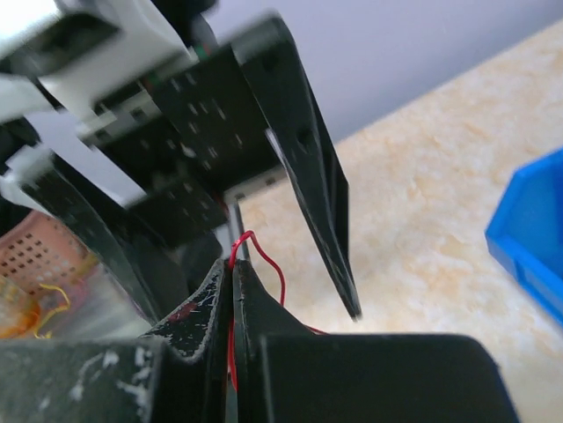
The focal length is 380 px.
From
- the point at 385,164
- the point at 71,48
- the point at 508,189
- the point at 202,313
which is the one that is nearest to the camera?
the point at 202,313

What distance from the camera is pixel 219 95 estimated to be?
15.8cm

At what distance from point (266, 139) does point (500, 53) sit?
72.9cm

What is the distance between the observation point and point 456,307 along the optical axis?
397 millimetres

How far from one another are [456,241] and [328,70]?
38.4 cm

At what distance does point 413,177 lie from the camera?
562 mm

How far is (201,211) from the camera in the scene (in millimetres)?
207

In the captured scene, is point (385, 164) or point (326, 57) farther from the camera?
point (326, 57)

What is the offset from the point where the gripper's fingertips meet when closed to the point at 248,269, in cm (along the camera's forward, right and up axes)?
(-2.0, 0.7, 0.2)

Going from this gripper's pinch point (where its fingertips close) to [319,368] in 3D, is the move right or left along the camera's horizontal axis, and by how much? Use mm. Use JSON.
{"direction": "right", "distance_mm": 21}

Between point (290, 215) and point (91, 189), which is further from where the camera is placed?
point (290, 215)

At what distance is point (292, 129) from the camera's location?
0.495 ft

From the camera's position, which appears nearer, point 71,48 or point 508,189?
point 71,48

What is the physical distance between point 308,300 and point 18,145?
384mm

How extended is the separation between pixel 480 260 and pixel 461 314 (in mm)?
69

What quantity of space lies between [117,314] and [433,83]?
2.330ft

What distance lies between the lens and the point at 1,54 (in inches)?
4.42

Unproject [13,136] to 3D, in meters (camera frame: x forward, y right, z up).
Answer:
(0.390, -0.295, 0.083)

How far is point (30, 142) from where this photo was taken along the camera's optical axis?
1.320 ft

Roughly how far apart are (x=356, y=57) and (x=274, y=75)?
60.0 centimetres

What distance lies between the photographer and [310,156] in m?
0.15

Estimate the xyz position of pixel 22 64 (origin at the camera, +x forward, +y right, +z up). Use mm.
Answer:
(121, -89, 50)

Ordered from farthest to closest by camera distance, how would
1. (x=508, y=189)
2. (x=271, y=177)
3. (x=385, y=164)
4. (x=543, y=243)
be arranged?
(x=385, y=164)
(x=543, y=243)
(x=508, y=189)
(x=271, y=177)

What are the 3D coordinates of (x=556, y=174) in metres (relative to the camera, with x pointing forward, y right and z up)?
(0.342, 0.231, 0.031)

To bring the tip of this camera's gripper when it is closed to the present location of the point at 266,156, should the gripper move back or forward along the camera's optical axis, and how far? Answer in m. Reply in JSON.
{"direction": "forward", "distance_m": 0.049}

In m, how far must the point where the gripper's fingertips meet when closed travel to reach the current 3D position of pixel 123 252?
0.06

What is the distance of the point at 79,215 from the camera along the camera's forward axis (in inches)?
6.55
